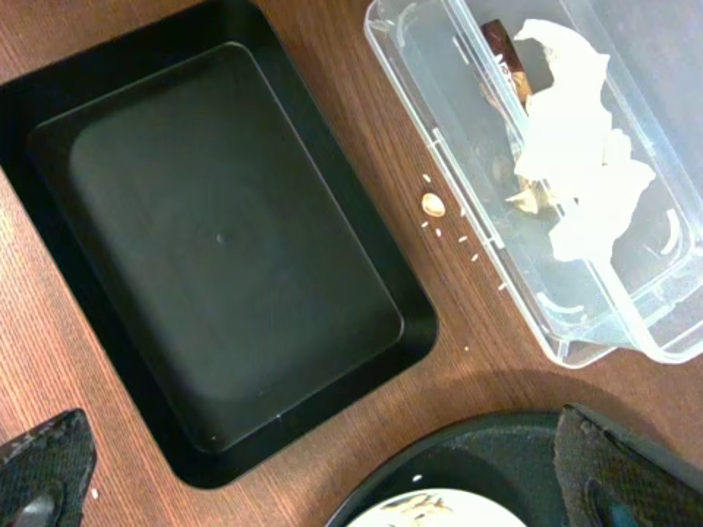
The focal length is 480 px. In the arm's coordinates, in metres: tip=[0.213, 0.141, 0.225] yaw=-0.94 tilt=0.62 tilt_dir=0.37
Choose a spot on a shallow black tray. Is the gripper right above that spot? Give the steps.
Shallow black tray: at (233, 268)
Spot straight below the gripper: (262, 358)
Gap right in the image ≈ -0.022 m
Gap up in the image ≈ 0.062 m
Image right, in the arm's axes = (cos(yaw), sin(yaw)) = (cos(-0.94), sin(-0.94)) = (0.590, -0.808)
Image up, in the arm's axes = (-sin(yaw), cos(yaw)) = (0.808, 0.590)
Move = gap right · image right + gap up · image up = -0.022 · (0.590, -0.808) + 0.062 · (0.808, 0.590) = (0.037, 0.054) m
New position = tip + move = (0.213, 0.141) + (0.037, 0.054) = (0.250, 0.195) m
Length of the move = √(0.037² + 0.054²) = 0.065 m
Lined up (within 0.02 m)? 0.065 ≥ 0.02, so no
